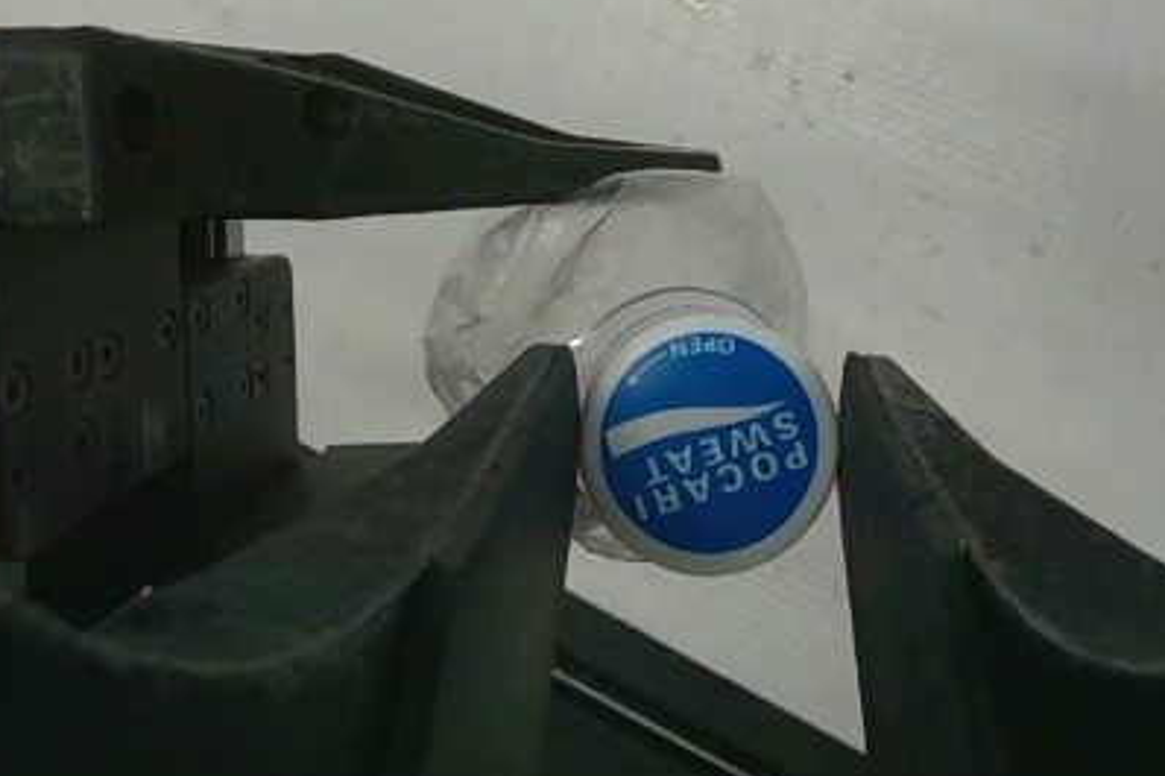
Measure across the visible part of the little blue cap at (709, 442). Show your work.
Physical size ≈ 2.9 cm
Edge pixels: (709, 308), (709, 572)
Apparent size = 572 − 308 = 264 px
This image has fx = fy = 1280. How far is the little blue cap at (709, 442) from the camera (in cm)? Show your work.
Distance from the camera = focal length × physical size ÷ apparent size = 1280 × 2.9 ÷ 264 = 14.1 cm
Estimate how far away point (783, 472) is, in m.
0.140
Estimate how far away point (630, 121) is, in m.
0.494
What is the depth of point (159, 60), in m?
0.148
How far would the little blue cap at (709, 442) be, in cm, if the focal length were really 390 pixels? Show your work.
Distance from the camera = focal length × physical size ÷ apparent size = 390 × 2.9 ÷ 264 = 4.3 cm
